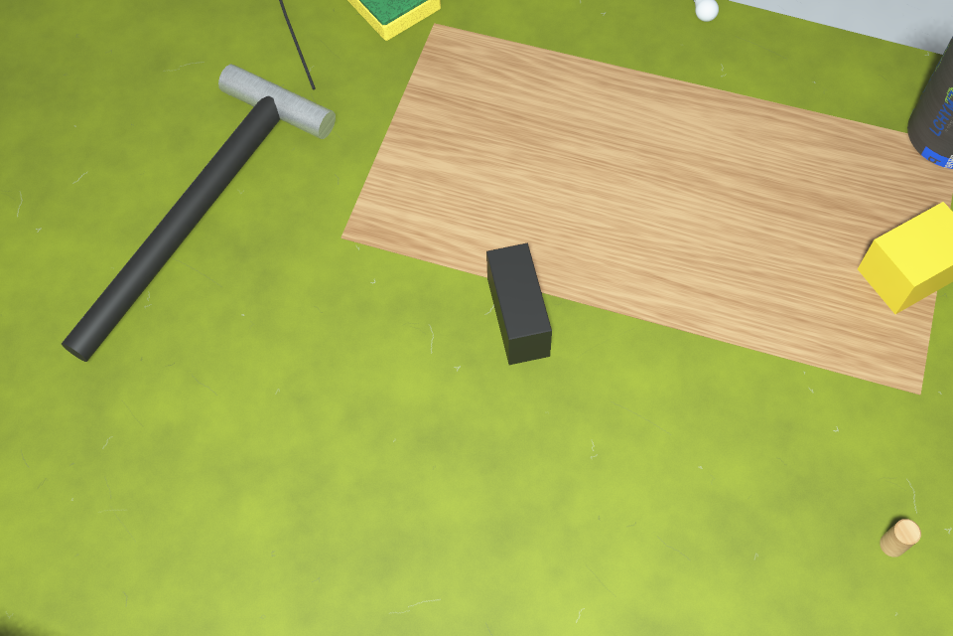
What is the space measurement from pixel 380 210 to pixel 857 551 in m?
0.47

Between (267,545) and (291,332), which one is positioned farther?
(291,332)

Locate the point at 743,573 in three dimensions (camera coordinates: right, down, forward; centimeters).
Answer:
(19.6, 18.8, 81.1)

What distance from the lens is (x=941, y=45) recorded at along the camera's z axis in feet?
5.98

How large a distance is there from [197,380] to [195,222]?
0.14 metres

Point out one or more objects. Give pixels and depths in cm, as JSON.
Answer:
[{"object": "block", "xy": [911, 258], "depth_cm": 86.9}, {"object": "hammer", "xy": [199, 198], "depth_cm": 94.4}]

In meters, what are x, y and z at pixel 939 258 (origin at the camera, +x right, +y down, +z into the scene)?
(0.365, -0.047, 0.868)

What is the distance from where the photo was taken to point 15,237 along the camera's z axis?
3.150ft

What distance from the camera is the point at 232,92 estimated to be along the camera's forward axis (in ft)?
3.29

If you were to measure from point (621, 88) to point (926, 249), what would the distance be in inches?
12.02

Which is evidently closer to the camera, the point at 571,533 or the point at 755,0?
the point at 571,533

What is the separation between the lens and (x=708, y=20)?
103.5cm

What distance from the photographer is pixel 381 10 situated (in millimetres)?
1027

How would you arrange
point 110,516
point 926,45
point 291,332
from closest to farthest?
1. point 110,516
2. point 291,332
3. point 926,45

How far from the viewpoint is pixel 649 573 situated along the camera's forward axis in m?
0.81

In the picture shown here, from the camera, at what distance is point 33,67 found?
1.04 m

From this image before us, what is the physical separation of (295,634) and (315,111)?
449 mm

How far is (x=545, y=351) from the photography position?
2.891 feet
